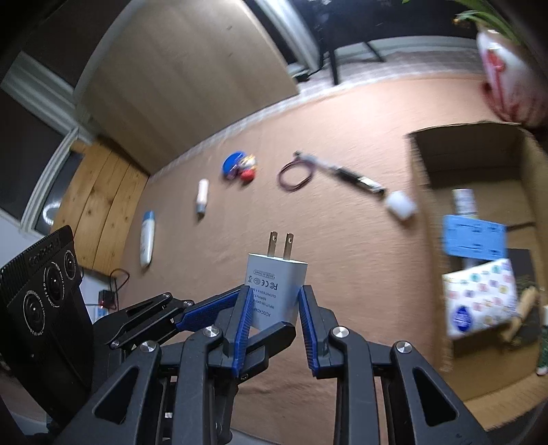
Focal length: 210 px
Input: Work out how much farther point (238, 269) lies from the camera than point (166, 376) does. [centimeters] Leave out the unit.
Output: 21.3
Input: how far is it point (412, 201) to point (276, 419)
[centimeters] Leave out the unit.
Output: 28.4
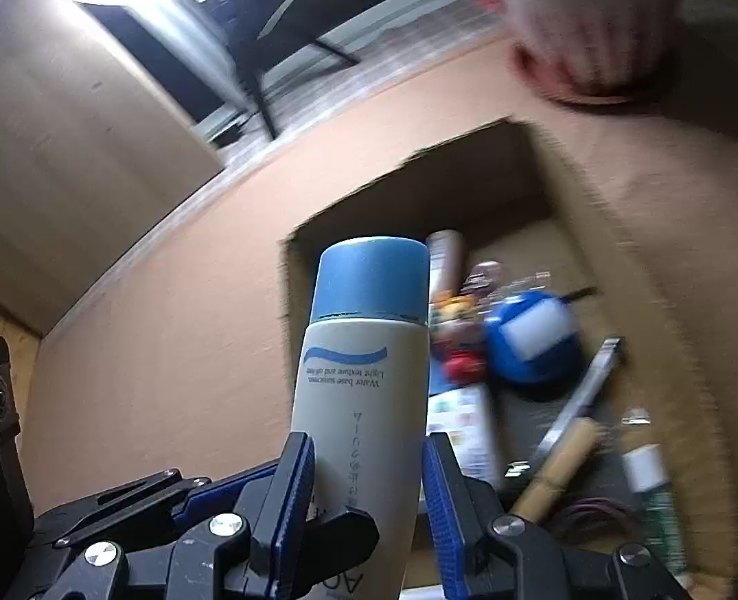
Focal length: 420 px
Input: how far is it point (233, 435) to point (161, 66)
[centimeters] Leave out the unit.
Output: 52.7
